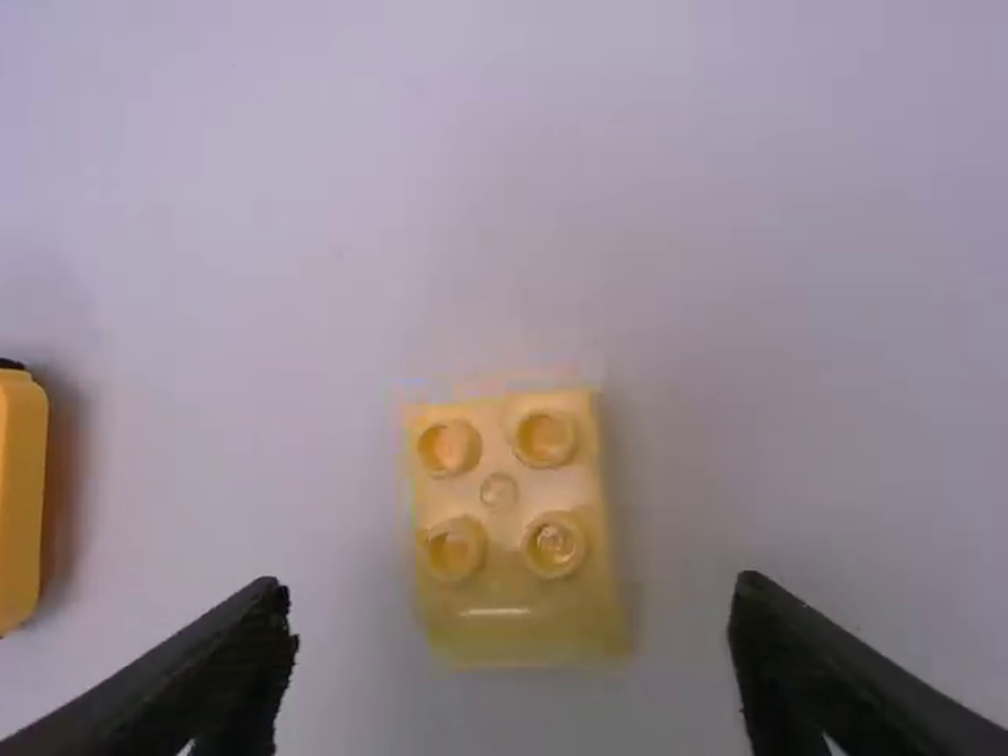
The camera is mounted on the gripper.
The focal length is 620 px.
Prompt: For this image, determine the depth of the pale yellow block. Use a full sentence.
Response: The distance between the lens and the pale yellow block is 96mm.

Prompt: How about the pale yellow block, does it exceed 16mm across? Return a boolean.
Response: True

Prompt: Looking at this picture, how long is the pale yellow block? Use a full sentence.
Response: At its longest, the pale yellow block measures roughly 43mm.

